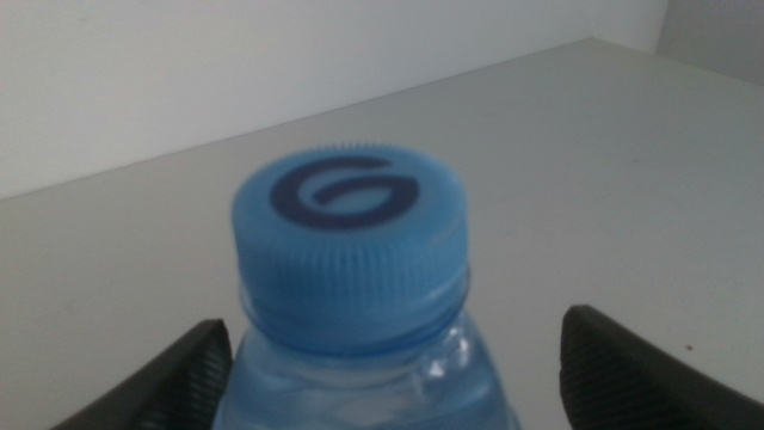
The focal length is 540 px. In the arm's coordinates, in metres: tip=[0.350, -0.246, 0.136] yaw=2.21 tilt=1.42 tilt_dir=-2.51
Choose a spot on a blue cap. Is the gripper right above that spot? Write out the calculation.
Blue cap: pixel (352, 233)
Going straight down, the gripper lands: below the picture
Offset right in the picture ≈ -0.021 m
Offset up in the picture ≈ 0.195 m
Picture right, in the arm's axes = (cos(yaw), sin(yaw)) = (cos(2.21), sin(2.21)) = (-0.597, 0.803)
Picture up, in the arm's axes = (-sin(yaw), cos(yaw)) = (-0.803, -0.597)
Move = offset right × picture right + offset up × picture up = -0.021 × (-0.597, 0.803) + 0.195 × (-0.803, -0.597) = (-0.144, -0.133) m
Target = tip + move = (0.350, -0.246) + (-0.144, -0.133) = (0.206, -0.379) m
Length of the move = √((-0.144)² + (-0.133)²) = 0.196 m
Lined up (within 0.02 m)? 0.196 ≥ 0.02, so no
